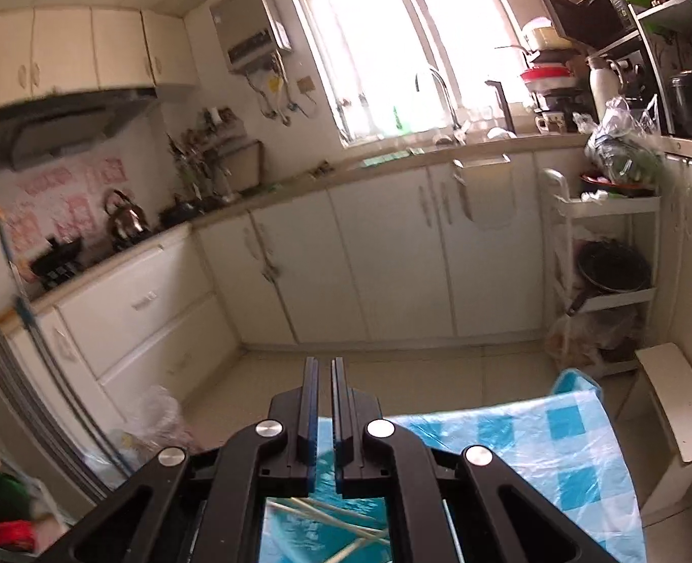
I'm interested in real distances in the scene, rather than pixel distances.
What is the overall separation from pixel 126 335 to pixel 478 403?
1361 millimetres

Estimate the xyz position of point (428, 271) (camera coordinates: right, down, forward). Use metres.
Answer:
(0.315, -0.041, 1.168)

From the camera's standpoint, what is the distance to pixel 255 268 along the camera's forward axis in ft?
4.58

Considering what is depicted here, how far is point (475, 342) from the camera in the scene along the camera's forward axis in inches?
48.23

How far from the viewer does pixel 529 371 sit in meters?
0.99

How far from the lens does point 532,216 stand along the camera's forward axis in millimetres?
952

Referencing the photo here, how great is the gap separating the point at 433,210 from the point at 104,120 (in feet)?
5.57

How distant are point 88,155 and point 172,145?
0.59 meters

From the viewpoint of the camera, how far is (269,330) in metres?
1.54

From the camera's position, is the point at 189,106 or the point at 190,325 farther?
the point at 189,106

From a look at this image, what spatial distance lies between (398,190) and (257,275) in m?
0.75

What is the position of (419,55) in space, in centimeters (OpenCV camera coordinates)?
(40.4, -118.5, 129.3)

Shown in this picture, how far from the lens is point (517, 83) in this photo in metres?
1.17

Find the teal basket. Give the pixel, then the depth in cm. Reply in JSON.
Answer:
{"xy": [325, 540], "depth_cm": 28.4}

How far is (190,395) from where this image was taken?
4.185ft

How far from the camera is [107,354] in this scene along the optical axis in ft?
3.01

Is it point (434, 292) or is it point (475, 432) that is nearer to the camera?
point (475, 432)
